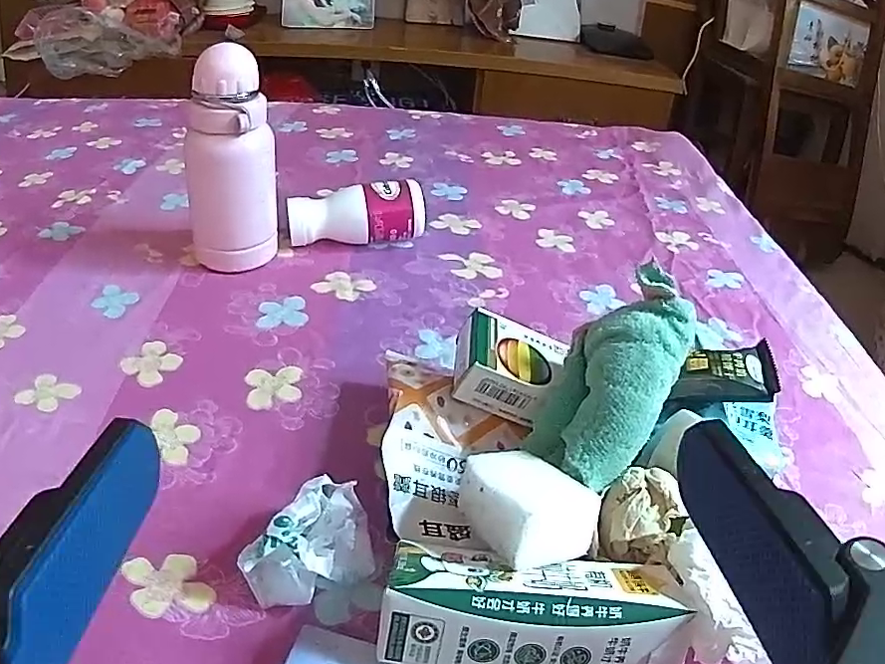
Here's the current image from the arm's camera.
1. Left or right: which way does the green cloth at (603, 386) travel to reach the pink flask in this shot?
Left
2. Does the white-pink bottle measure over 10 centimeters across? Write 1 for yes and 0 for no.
0
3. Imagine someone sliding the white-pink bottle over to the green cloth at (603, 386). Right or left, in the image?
Right
